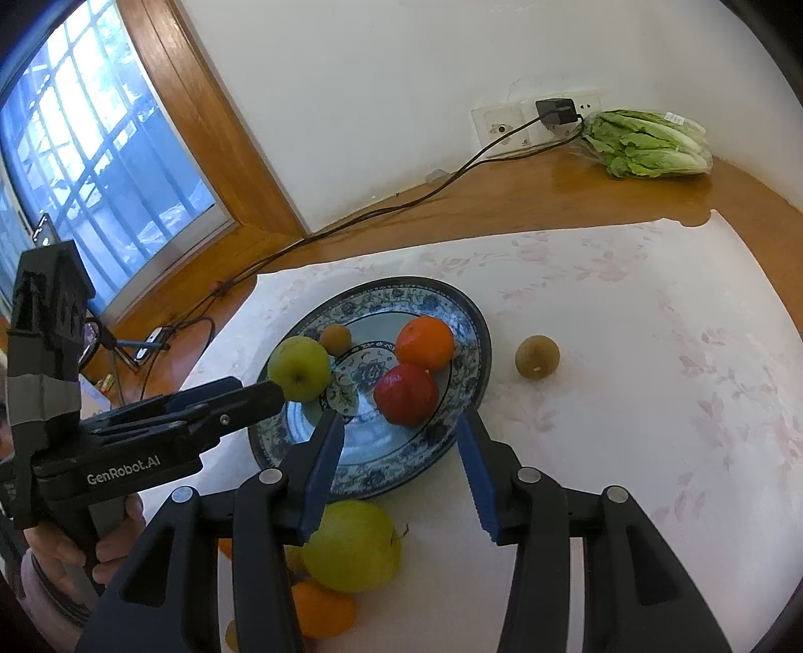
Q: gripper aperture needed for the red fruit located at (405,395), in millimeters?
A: Approx. 31 mm.
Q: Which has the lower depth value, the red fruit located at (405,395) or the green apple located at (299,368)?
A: The red fruit.
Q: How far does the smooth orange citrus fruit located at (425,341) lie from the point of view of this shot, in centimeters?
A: Approx. 17.0 cm.
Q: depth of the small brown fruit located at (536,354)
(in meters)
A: Approx. 0.151 m.
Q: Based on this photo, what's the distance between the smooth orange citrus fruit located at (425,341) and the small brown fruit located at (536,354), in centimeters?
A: Approx. 6.1 cm.
